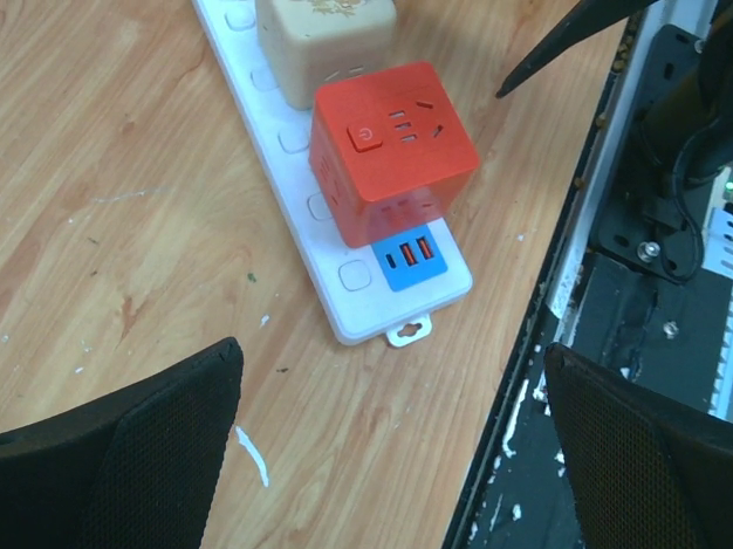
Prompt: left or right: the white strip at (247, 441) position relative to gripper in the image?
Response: left

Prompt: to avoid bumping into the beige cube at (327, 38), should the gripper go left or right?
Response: right

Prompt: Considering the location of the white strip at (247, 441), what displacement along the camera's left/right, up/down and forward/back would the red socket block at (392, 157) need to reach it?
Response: left 0.076 m, down 0.137 m and forward 0.045 m

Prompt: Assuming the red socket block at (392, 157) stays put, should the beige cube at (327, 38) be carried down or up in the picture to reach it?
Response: down

